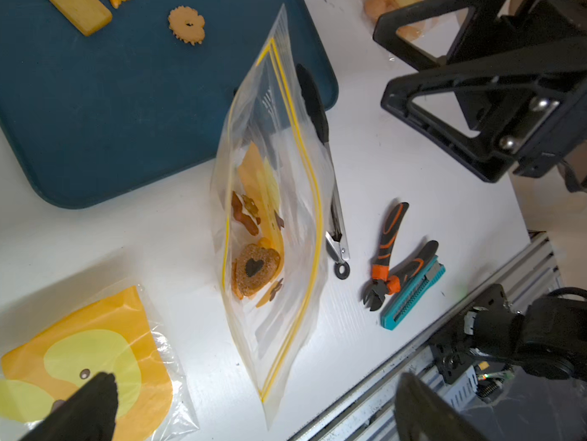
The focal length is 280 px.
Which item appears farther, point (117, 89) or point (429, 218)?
point (429, 218)

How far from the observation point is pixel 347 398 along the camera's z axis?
0.361m

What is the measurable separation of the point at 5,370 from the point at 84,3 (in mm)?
309

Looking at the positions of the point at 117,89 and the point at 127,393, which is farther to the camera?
the point at 117,89

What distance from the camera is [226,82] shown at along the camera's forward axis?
0.331 metres

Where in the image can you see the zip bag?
[269,195]

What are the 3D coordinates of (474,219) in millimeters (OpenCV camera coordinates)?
(314, -2, 547)

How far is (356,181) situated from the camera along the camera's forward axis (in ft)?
1.376

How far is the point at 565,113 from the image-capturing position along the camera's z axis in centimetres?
16.1

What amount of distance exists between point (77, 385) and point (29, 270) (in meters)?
0.103

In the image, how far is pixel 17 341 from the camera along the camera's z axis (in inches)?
8.09

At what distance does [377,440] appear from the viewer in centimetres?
37.4

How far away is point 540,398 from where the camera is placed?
56.1cm

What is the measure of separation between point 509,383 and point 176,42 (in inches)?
27.04

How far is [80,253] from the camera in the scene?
9.30 inches

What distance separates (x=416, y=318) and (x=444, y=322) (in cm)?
6.1

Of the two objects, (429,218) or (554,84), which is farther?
(429,218)

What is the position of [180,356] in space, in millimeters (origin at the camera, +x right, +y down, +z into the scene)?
(-115, 129, 270)
